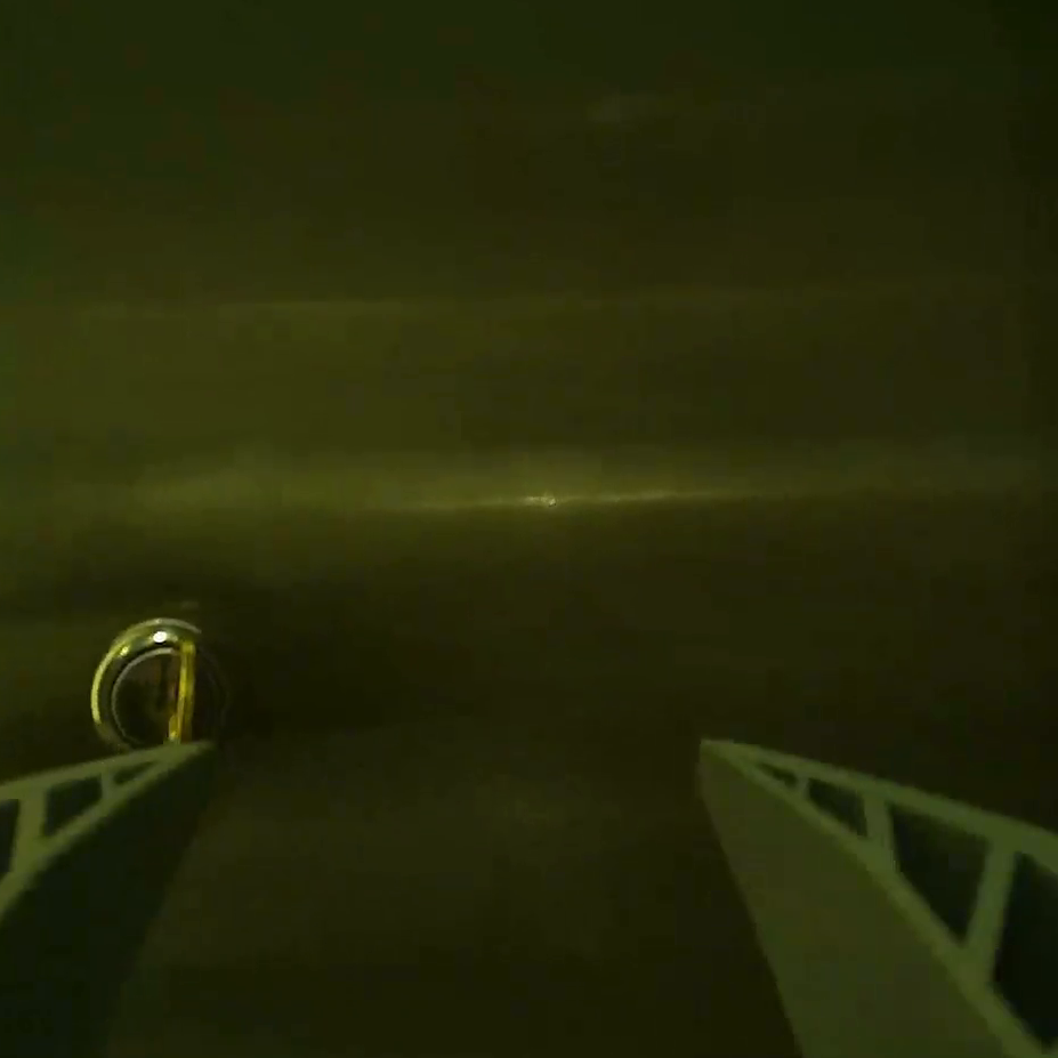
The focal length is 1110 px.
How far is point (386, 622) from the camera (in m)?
0.171
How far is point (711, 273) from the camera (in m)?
0.191
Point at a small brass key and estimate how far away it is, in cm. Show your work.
Location: (166, 699)
Opposite edges: (90, 695), (214, 672)
Span in pixels = √((214 - 90)² + (695 - 672)²) = 126 px
True span ≈ 1.8 cm
Distance = focal length · true span / span in pixels = 1110 · 1.8 / 126 = 15.9 cm
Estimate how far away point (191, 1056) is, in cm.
16.1
